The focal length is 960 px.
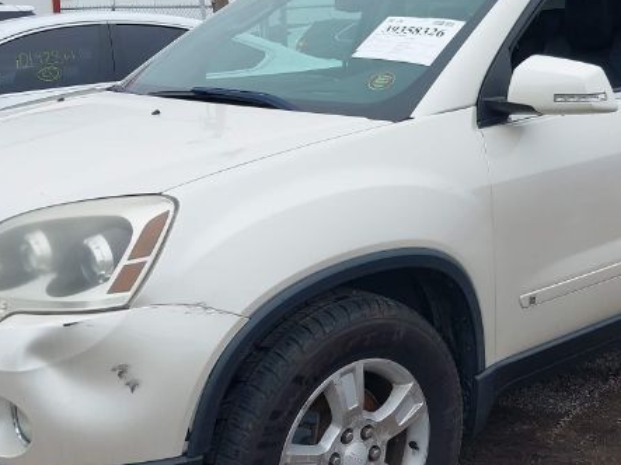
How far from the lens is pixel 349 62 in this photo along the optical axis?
10.0 feet

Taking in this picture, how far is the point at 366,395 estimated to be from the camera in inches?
102

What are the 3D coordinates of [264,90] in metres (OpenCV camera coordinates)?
(-0.15, -0.46, 3.09)

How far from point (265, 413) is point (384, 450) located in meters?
0.50

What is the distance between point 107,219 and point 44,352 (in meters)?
0.33

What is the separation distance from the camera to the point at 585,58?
347cm

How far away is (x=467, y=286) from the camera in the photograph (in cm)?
268

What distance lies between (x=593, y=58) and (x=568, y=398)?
55.0 inches

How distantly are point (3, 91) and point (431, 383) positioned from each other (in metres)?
4.24

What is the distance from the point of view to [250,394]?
87.8 inches

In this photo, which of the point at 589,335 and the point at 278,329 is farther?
the point at 589,335

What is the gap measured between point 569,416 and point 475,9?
5.56 ft

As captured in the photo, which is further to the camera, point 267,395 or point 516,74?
point 516,74

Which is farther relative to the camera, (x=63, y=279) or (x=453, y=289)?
(x=453, y=289)

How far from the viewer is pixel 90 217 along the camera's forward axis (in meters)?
2.21

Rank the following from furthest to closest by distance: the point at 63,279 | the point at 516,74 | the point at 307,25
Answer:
the point at 307,25 → the point at 516,74 → the point at 63,279

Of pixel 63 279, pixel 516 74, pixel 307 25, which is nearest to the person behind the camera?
pixel 63 279

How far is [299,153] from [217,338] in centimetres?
55

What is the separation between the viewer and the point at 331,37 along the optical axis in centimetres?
328

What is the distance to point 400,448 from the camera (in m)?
2.65

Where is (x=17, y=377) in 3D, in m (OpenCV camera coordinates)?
(-0.62, 0.31, 2.07)

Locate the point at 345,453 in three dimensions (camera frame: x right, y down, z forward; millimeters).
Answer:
(91, 569, 2483)

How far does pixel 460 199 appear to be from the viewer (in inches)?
104
